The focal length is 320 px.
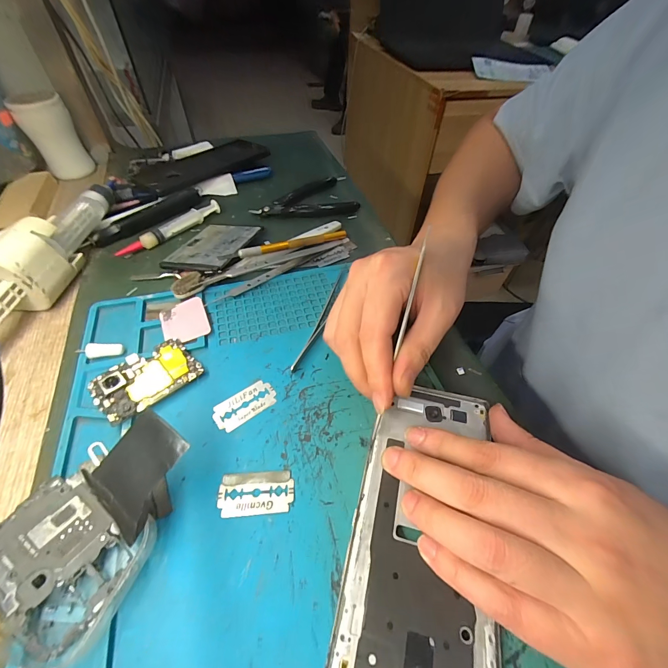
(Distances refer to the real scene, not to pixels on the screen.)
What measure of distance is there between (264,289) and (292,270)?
0.116ft

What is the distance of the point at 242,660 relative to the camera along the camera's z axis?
0.469 feet

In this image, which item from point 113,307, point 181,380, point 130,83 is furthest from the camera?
point 130,83

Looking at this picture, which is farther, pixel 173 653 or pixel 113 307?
pixel 113 307

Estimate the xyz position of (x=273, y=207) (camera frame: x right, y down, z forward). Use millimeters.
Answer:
(-70, -147, 375)

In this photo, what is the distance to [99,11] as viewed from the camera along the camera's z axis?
2.393ft

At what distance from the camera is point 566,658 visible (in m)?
0.123

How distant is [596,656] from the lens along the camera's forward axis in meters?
0.120

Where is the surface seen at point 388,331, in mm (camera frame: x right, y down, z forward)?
(32, -2, 189)

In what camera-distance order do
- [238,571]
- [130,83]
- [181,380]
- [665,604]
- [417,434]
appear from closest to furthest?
1. [665,604]
2. [238,571]
3. [417,434]
4. [181,380]
5. [130,83]

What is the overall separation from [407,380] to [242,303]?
0.161 m

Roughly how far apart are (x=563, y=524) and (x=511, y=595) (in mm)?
36

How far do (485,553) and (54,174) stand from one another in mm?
577

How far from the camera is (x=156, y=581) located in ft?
0.523

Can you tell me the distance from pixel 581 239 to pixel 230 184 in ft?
1.208

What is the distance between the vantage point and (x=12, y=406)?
0.221 meters

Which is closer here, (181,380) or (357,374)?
(357,374)

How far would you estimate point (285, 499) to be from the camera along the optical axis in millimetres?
184

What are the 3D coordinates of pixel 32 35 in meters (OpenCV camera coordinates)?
(-0.326, -0.323, 0.350)

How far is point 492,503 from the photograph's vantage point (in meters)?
0.145

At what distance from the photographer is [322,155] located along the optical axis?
1.736ft

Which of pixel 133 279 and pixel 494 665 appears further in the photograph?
pixel 133 279

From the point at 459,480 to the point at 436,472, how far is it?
0.041 feet
